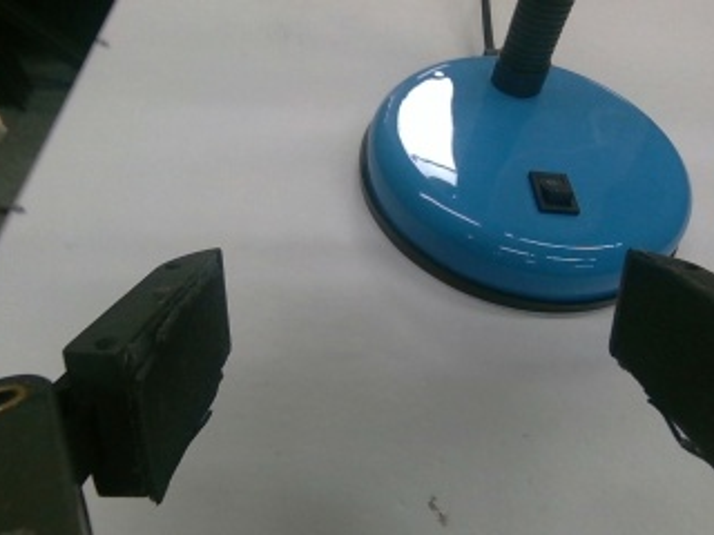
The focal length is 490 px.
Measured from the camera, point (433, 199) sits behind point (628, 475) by 4 centimeters.
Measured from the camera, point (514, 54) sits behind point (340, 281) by 3 centimeters.
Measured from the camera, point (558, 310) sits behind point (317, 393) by 3 centimeters.
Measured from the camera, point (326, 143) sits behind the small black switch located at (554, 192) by 4 centimeters.
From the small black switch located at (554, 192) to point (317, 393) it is 11 centimeters.
